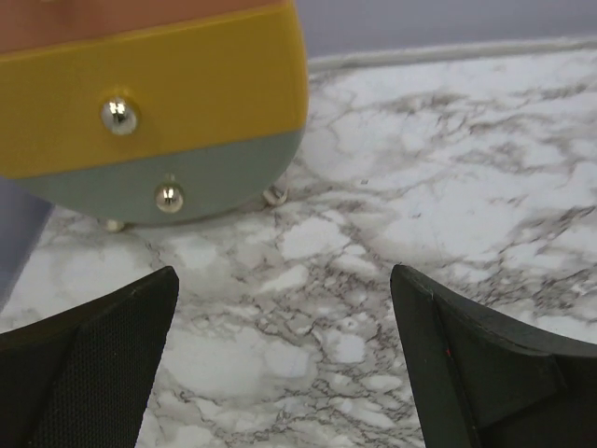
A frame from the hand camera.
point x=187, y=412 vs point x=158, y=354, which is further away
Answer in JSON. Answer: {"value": "point x=187, y=412"}
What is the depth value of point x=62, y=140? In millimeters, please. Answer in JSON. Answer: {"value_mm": 233}
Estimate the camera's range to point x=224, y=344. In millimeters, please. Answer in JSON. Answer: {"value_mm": 269}
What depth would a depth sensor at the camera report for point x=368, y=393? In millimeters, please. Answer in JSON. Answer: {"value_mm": 239}
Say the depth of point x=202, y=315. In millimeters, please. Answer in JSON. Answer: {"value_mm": 285}
